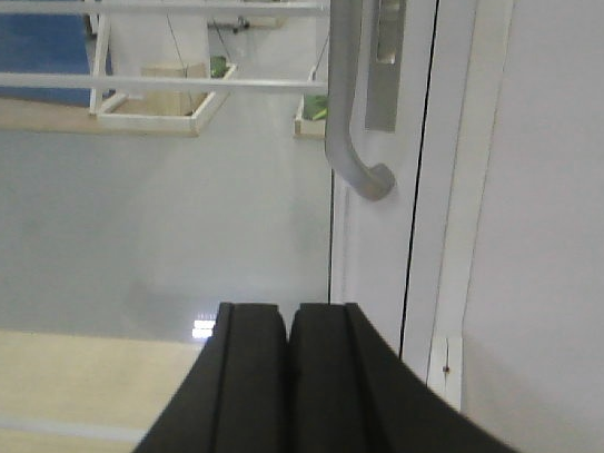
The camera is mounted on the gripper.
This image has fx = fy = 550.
Which is nearest the camera out of pixel (289, 425) and pixel (285, 13)?
pixel (289, 425)
Give me the range from the camera to pixel (574, 220).
approx. 541 mm
Distance of pixel (356, 133) relative to pixel (114, 76)?
approx. 231 mm
Depth estimate for pixel (114, 76), please.
approx. 502 mm
In this photo, does pixel (538, 238) lie less than 1000 mm from the point the shot was taken from?
yes
i need the depth for pixel (356, 133)
approx. 491 mm
How far is pixel (274, 112) from where the picture was taken?
approx. 508 mm
